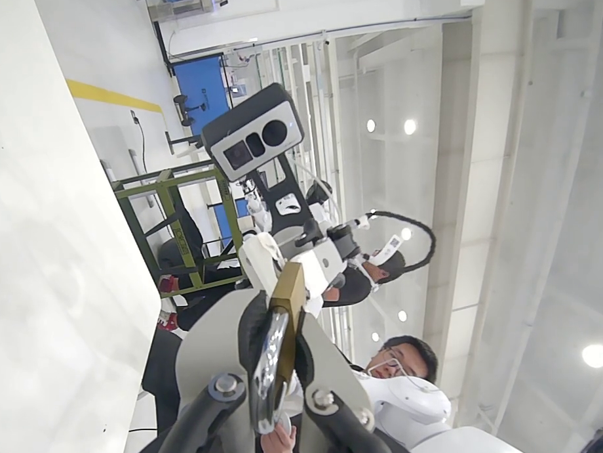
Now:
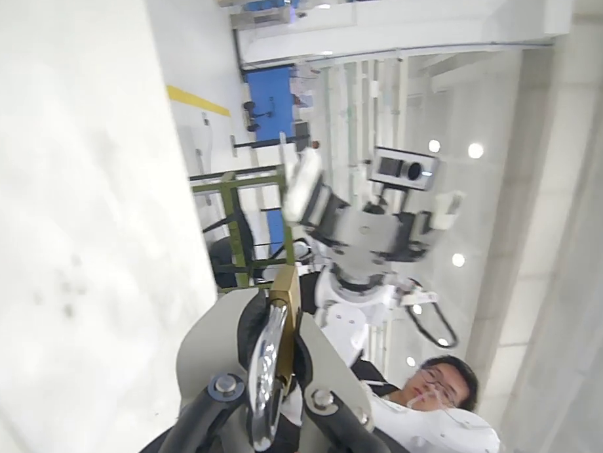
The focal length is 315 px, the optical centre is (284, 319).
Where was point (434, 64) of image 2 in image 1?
[361, 44]
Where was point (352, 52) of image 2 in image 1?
[279, 38]
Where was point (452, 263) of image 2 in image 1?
[401, 238]
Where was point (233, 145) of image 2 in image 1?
[169, 141]
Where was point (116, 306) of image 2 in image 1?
[37, 327]
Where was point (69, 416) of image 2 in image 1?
out of view
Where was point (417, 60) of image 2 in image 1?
[344, 42]
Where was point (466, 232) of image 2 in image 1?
[410, 207]
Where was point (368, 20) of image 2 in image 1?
[291, 4]
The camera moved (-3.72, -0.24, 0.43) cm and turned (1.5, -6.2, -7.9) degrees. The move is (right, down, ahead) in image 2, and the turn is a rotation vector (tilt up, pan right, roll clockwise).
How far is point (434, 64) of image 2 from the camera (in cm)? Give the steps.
Same point in image 1: (361, 44)
Lens distortion: too large to triangulate
Depth by eye ≈ 457.2 cm
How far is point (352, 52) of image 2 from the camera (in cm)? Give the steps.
Same point in image 1: (279, 38)
Lens distortion: too large to triangulate
Depth by eye ≈ 380.4 cm
